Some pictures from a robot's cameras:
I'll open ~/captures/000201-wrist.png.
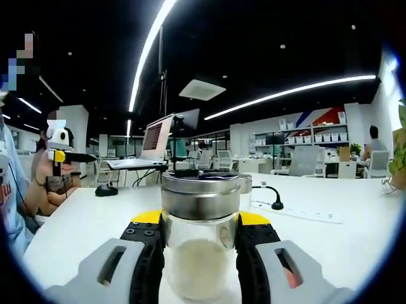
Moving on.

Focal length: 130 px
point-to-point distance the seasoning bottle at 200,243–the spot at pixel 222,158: 3.978 meters.
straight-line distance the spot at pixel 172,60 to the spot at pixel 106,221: 2.661 meters.
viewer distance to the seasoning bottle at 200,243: 0.069 meters.
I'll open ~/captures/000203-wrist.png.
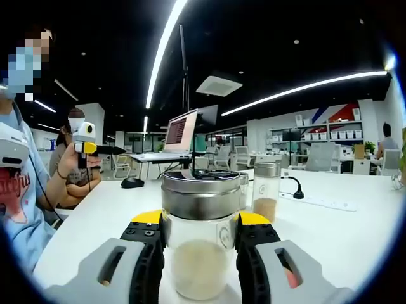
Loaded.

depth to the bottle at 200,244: 0.070 meters.
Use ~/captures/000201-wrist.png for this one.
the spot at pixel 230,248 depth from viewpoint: 0.078 meters.
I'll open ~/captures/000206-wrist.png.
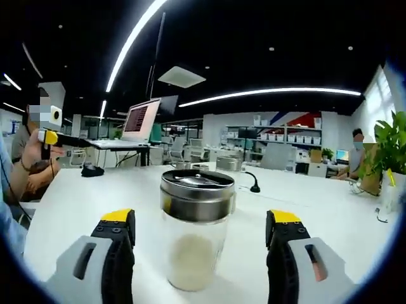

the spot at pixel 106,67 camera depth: 2.259 meters.
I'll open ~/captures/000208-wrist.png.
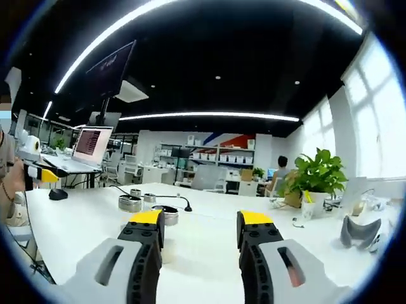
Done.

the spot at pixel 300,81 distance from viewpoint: 1.839 meters.
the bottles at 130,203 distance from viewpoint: 0.240 meters.
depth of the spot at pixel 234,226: 0.450 meters.
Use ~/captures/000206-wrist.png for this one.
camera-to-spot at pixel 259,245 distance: 0.157 meters.
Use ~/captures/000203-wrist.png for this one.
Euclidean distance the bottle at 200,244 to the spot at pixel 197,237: 0.007 meters.
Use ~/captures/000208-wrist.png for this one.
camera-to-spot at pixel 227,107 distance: 3.547 meters.
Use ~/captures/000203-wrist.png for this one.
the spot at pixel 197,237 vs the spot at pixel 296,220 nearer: The spot at pixel 197,237.
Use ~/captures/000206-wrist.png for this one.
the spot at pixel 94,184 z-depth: 0.312 meters.
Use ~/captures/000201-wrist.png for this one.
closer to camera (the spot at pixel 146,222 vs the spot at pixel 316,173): The spot at pixel 146,222.
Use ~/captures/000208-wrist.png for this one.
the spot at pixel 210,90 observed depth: 2.825 meters.
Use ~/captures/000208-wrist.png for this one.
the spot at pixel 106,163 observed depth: 2.603 meters.
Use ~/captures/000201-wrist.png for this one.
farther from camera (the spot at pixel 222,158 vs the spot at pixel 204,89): The spot at pixel 222,158.
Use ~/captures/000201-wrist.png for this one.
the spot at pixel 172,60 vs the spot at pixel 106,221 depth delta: 1.841 meters.
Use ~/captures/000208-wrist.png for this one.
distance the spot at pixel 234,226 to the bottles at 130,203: 0.393 meters.
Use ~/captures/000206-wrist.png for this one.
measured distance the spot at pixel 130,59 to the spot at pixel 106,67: 0.852 meters.
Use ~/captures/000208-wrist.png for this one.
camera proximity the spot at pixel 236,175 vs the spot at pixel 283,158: The spot at pixel 283,158.
